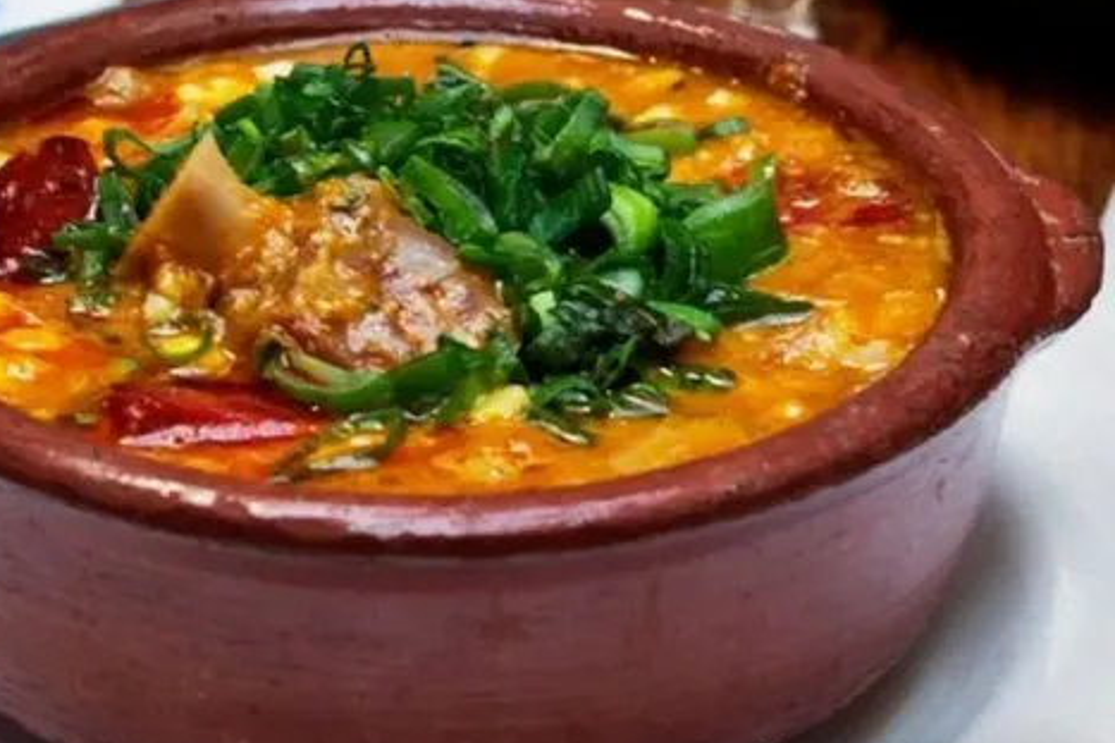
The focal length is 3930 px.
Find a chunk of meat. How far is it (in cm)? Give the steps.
Position in the image: (318, 266)
Edges: (156, 213), (504, 323)
Size in pixels = √((504 − 156)² + (323 − 213)²) = 365 px
Actual size ≈ 5.1 cm
Depth = focal length × actual size / size in pixels = 3930 × 5.1 / 365 = 54.9 cm
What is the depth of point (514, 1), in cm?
64.3
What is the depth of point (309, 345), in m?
0.544
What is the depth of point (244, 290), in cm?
55.2
